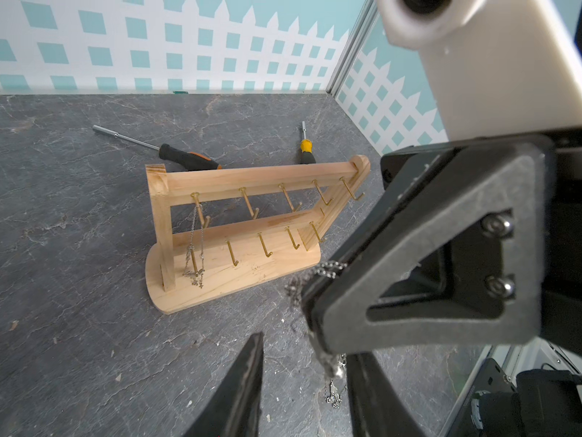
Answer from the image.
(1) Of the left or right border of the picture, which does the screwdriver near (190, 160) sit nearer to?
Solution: left
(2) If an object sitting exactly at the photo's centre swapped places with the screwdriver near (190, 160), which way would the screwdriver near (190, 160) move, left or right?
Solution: right
